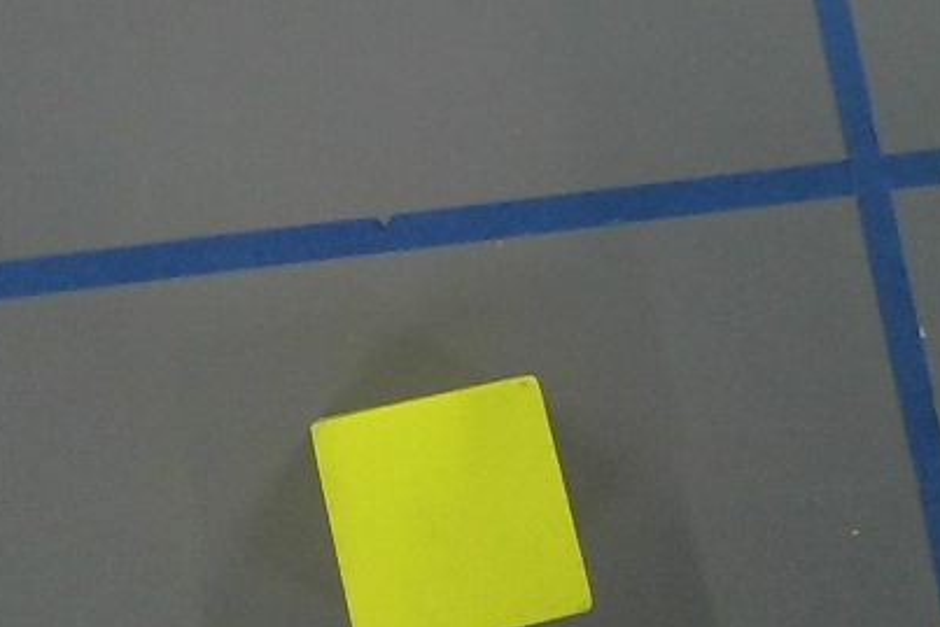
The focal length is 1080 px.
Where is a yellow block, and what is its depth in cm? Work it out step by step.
Location: (444, 488)
Edge pixels: (333, 544), (566, 494)
Span in pixels = √((566 − 333)² + (544 − 494)²) = 238 px
True span ≈ 4.4 cm
Distance = focal length × true span ÷ span in pixels = 1080 × 4.4 ÷ 238 = 20.0 cm
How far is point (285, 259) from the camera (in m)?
0.24
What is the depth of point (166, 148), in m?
0.25
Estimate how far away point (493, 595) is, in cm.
20.0
